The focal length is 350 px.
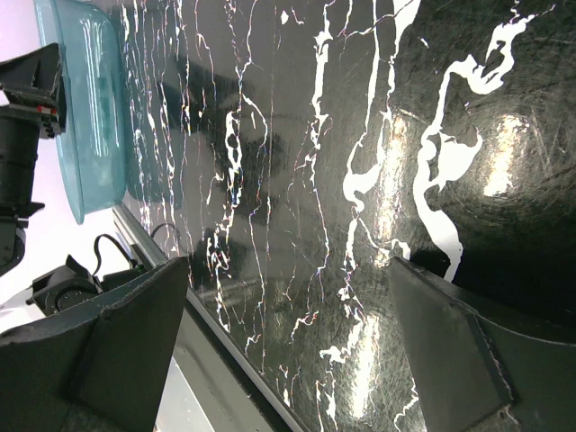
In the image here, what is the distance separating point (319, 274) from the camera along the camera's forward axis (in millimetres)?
202

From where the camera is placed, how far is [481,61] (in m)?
0.11

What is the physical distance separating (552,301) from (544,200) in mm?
31

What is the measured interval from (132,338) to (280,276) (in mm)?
145

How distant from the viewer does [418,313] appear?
0.385 ft

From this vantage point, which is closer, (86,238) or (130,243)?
(130,243)

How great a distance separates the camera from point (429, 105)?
0.13m

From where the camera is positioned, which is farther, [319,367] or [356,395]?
[319,367]

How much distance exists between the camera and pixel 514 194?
11.1cm

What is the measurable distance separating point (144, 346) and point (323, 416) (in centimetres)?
16.0

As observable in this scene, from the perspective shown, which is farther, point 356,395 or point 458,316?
point 356,395

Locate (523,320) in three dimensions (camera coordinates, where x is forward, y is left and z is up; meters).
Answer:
(0.081, -0.054, -0.023)

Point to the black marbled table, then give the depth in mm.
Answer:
(360,108), 156 mm

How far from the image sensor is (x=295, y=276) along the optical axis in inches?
8.77

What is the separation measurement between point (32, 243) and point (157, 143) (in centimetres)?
50.9

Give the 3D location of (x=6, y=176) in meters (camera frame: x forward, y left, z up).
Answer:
(0.404, 0.331, 0.050)

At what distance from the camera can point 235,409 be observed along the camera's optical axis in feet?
1.14

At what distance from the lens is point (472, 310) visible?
0.09 m
